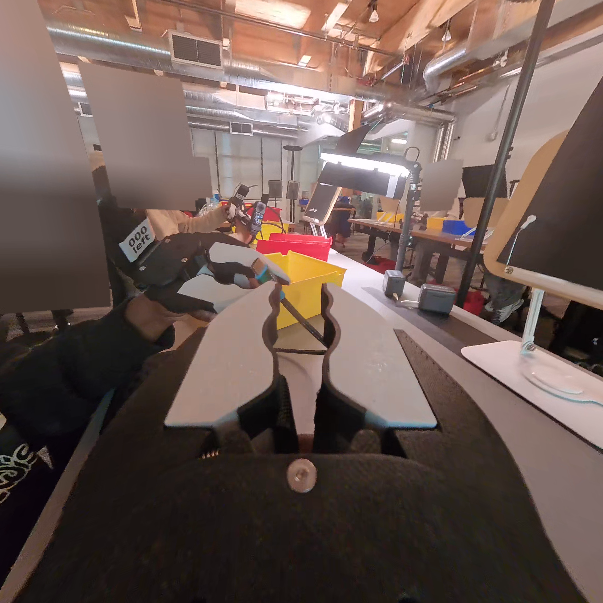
Question: Estimate the distance between the camera and the point at (200, 54).
Answer: 3.49 m

Question: What is the Euclidean distance between the point at (417, 119) and the point at (39, 521)?
Answer: 6.35 m

Question: I'd like the distance from the camera to the point at (39, 521).
Answer: 0.21 m

Question: Report the depth value at the point at (56, 494).
Answer: 0.23 m

Question: What is the depth value of the point at (20, 321)?
Answer: 1.65 m

Question: distance between the point at (20, 321) and the point at (343, 389)?
Answer: 2.44 m

